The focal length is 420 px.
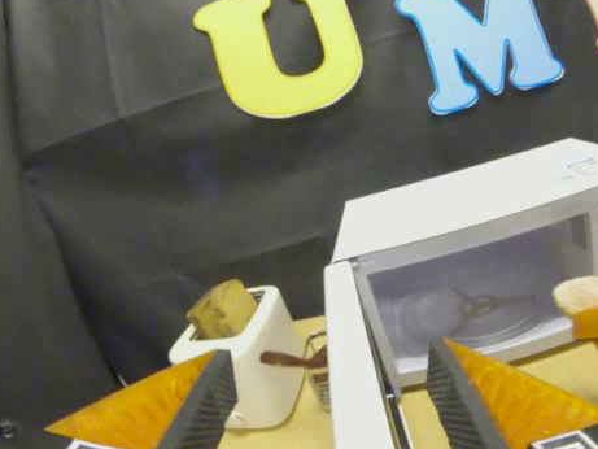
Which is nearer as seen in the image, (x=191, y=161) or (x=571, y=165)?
(x=571, y=165)

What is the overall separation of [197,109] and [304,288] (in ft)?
1.560

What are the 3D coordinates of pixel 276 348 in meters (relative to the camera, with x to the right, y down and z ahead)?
(-0.034, 0.209, 0.587)

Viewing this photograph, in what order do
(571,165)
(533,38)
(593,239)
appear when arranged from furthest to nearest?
(533,38) > (571,165) > (593,239)

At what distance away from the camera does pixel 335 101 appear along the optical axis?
813 mm

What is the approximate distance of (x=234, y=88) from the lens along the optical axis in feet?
2.617

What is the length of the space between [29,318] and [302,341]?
55.4cm

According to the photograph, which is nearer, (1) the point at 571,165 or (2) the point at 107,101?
(1) the point at 571,165

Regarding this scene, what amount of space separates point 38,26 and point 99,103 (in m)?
0.314

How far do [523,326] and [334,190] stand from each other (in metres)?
0.473

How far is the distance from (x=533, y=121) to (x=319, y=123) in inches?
19.77

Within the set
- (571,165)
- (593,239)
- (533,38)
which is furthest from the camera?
(533,38)

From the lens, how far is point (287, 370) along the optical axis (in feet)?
1.945

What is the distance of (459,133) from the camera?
83.3cm

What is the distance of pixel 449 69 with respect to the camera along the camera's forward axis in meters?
0.800

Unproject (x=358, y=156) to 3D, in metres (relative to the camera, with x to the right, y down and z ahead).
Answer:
(0.123, -0.157, 0.832)

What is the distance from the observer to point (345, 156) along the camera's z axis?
83.1 cm

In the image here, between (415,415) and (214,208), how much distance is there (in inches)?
22.67

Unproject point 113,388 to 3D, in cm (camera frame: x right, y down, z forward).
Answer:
(-44.1, 46.0, 85.4)

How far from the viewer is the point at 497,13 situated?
76.1cm

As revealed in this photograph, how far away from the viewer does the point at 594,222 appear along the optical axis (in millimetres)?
407

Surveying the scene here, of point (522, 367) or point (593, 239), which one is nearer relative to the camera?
point (593, 239)

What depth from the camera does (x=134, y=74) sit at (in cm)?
78.7
